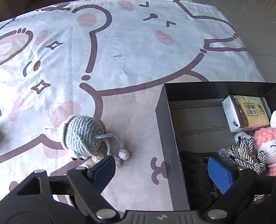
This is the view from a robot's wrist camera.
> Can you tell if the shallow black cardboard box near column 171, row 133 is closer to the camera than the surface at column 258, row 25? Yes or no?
Yes.
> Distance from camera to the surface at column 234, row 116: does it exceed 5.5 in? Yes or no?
Yes.
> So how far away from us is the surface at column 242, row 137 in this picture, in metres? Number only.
0.238
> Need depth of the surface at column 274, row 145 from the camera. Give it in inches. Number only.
8.2
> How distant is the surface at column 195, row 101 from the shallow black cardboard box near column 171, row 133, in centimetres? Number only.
8.8
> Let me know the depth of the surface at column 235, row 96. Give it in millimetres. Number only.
255
